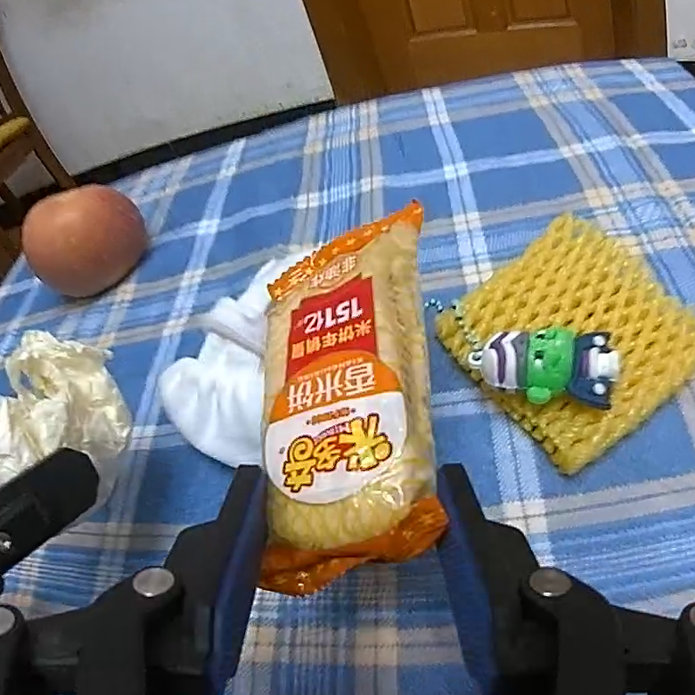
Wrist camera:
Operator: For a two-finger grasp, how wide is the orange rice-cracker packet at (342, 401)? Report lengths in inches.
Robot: 1.5
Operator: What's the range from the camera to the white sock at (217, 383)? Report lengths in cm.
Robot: 18.3
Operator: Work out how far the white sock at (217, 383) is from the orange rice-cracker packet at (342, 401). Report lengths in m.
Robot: 0.076
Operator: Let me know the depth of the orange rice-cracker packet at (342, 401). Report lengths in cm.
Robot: 12.0
